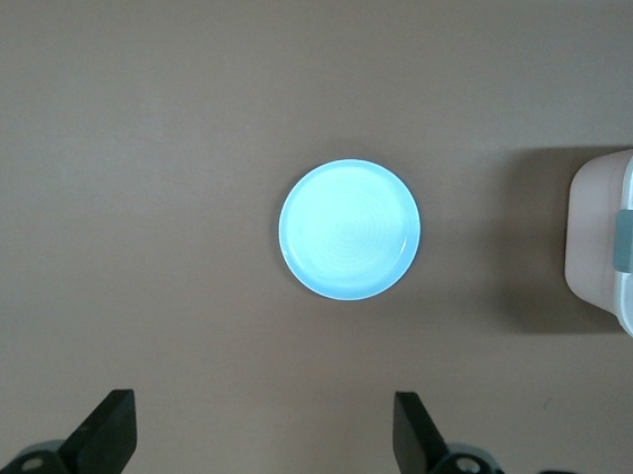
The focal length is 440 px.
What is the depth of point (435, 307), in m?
0.608
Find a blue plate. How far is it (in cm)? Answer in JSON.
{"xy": [349, 228], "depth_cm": 58.8}
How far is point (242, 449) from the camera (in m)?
0.634
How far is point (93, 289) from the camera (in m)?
0.603
